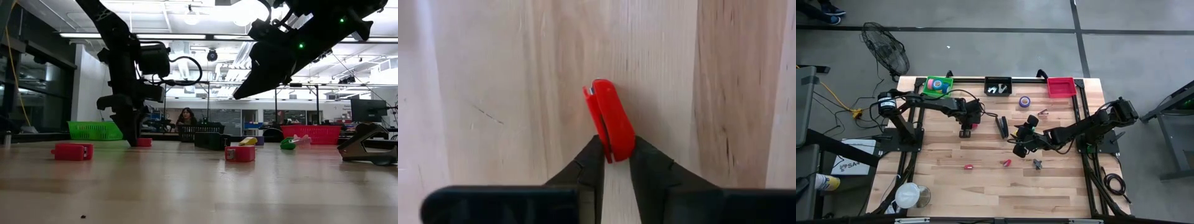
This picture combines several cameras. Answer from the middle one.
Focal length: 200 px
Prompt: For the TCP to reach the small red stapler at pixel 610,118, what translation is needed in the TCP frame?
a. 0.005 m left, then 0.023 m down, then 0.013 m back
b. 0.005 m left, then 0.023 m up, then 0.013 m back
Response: b

